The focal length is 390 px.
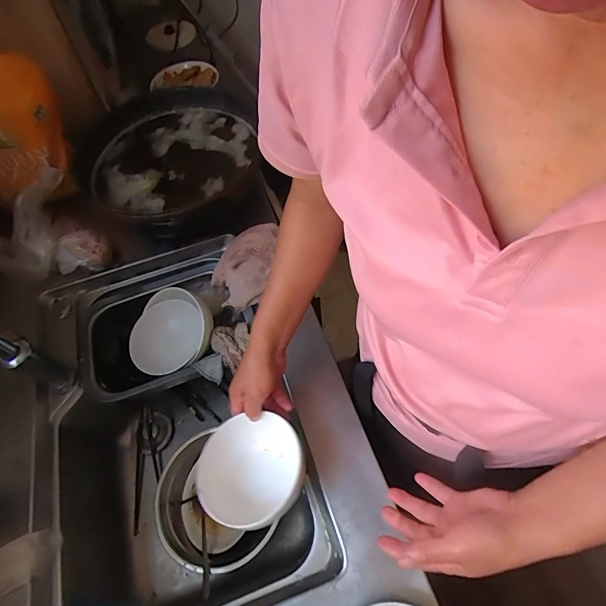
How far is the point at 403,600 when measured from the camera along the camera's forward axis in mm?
477

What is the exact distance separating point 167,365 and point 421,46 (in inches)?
28.02

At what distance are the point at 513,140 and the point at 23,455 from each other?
0.79 metres

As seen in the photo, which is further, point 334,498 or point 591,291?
point 334,498

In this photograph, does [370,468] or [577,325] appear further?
[370,468]

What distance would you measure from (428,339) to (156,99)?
973 mm

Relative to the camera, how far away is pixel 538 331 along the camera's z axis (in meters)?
0.22

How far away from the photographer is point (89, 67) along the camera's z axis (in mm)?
840

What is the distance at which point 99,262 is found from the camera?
0.78m

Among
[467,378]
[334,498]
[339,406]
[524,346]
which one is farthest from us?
[339,406]

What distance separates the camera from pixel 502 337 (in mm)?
244

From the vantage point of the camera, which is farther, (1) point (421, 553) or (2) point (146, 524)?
(2) point (146, 524)

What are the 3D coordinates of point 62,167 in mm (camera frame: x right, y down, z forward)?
(-509, -287, 819)

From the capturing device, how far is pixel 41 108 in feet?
2.43

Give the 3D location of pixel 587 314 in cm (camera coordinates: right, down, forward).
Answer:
(14.7, 0.6, 19.9)

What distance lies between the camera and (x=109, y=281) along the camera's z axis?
816 mm

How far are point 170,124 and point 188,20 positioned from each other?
0.64 metres

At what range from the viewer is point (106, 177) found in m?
0.85

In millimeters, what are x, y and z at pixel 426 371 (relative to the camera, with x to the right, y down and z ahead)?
(115, 64, 362)

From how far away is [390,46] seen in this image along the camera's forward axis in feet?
0.55

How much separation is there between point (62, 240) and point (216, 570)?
673mm

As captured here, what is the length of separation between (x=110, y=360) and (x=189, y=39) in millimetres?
1135

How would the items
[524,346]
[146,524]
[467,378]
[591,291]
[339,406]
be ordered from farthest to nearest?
[146,524]
[339,406]
[467,378]
[524,346]
[591,291]
